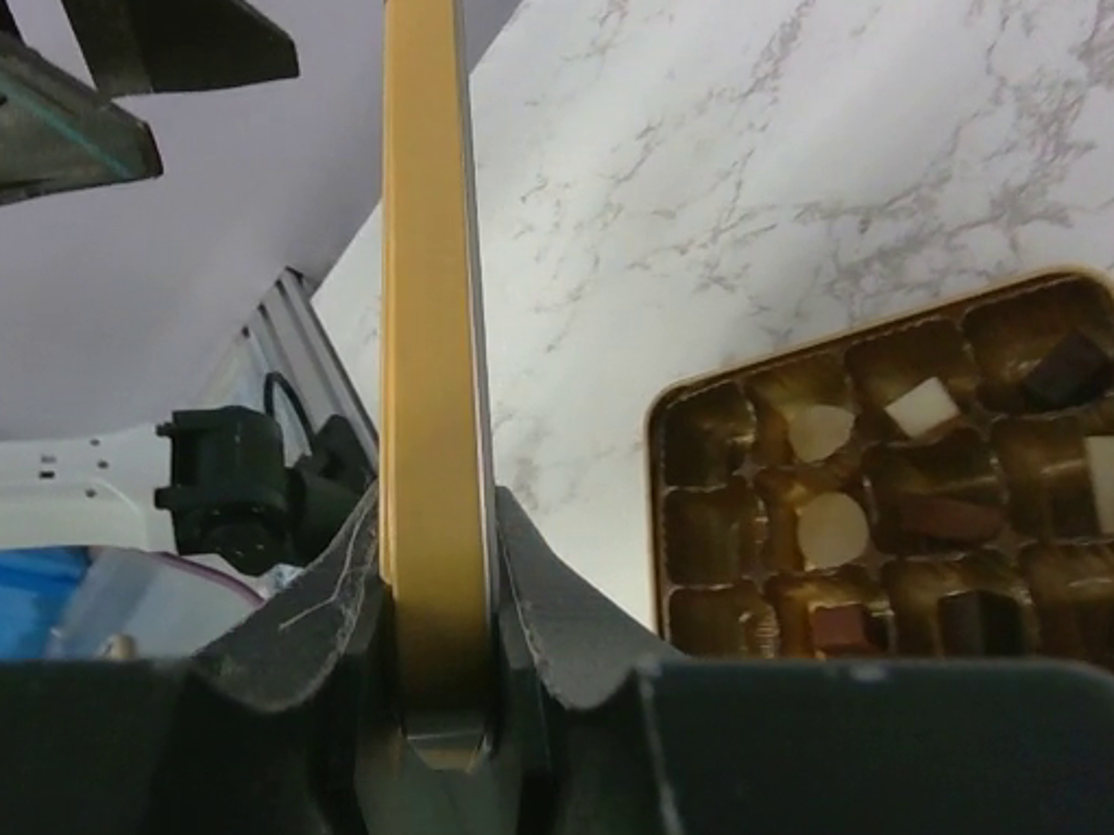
> Can I get the width of the dark brown chocolate at (x=1067, y=378) in cm?
2.0 cm
